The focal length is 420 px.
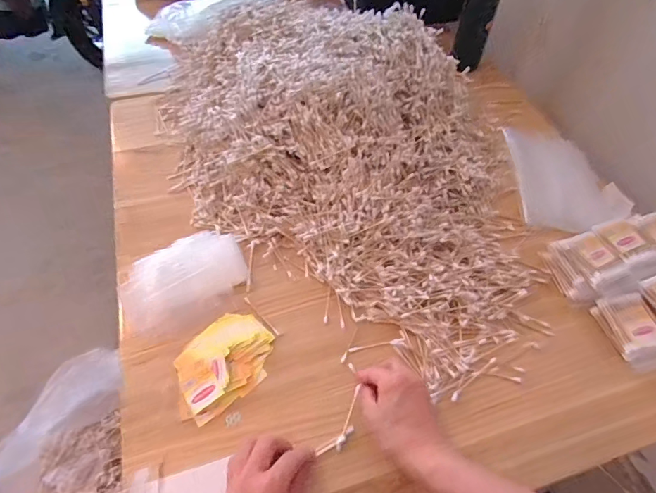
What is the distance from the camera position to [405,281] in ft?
1.790

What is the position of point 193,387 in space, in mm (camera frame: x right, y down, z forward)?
(-152, 159, 474)

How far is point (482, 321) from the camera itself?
20.90 inches

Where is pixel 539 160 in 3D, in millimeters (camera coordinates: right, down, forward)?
(348, -142, 692)

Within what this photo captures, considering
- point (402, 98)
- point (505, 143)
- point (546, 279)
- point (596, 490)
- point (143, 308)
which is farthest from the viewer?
point (596, 490)

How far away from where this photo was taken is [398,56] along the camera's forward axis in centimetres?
65.8

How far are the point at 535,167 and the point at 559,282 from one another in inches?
8.86

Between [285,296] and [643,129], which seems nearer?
[285,296]

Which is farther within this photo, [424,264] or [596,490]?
[596,490]

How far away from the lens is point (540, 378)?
49.0cm

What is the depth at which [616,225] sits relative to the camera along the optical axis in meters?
0.557

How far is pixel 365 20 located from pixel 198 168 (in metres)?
0.370

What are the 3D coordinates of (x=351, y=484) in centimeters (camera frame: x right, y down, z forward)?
(2.4, 24.4, 43.2)

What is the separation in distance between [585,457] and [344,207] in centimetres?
40.3

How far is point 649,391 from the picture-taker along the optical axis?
47.5cm

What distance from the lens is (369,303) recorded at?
1.755ft

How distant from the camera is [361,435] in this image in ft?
1.502

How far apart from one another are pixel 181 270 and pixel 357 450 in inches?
11.98

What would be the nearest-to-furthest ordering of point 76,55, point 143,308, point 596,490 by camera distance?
1. point 143,308
2. point 596,490
3. point 76,55

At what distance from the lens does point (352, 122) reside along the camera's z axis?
0.607m

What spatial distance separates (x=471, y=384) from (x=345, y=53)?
504mm

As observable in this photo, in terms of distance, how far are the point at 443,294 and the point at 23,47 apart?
2083mm
